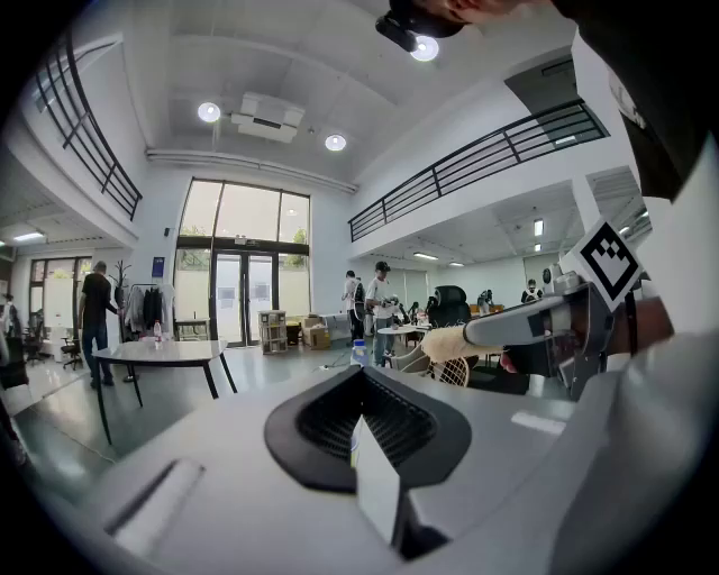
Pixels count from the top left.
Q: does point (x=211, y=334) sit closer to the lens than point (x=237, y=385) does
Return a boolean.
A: False
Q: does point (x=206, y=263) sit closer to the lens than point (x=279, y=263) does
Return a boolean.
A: True
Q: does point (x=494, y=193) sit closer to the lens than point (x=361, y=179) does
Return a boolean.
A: True
